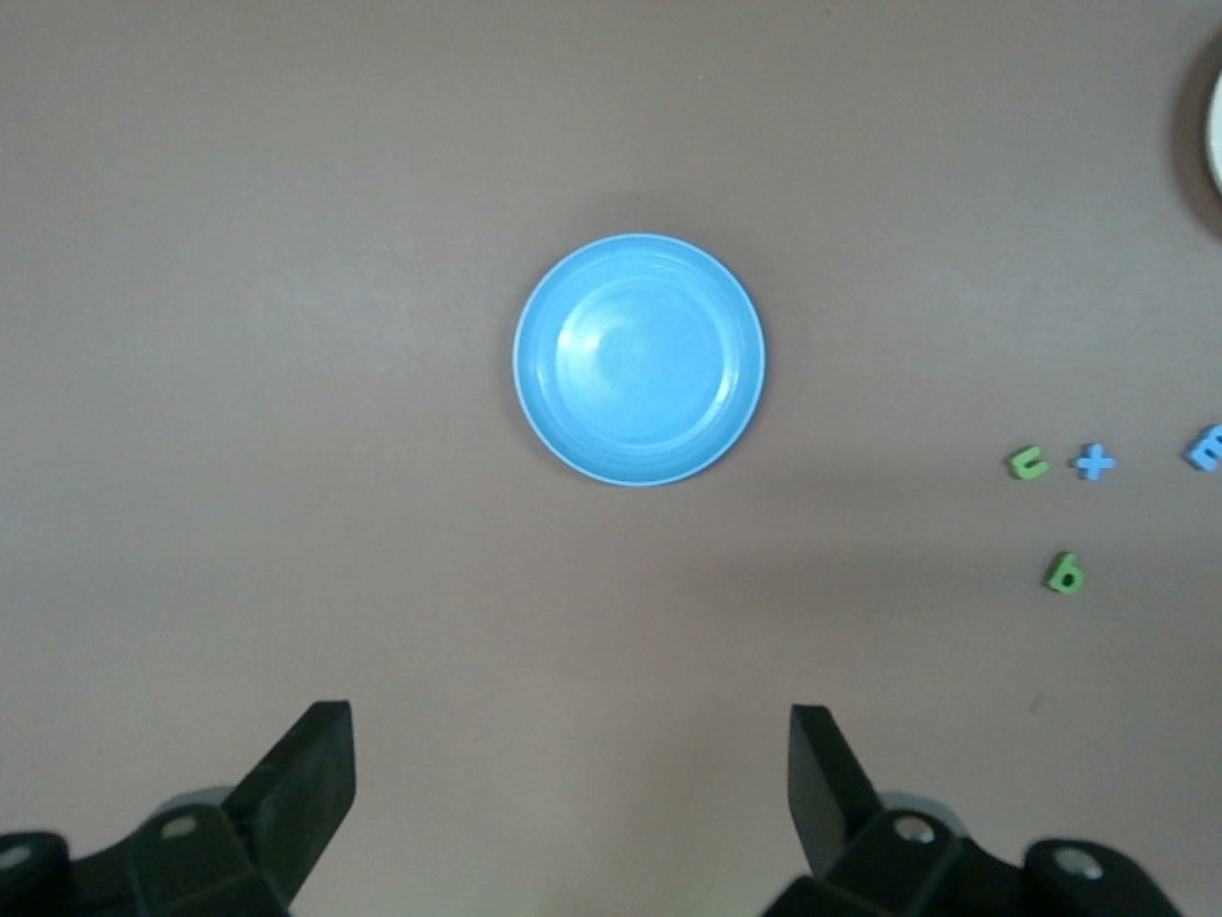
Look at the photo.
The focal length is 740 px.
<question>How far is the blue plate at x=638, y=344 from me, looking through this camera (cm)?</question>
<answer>About 61 cm.</answer>
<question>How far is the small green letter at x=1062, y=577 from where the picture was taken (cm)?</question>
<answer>About 63 cm.</answer>
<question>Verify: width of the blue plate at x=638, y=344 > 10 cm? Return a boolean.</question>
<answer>True</answer>
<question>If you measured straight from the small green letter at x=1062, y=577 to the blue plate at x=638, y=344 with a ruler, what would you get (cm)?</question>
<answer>About 41 cm.</answer>
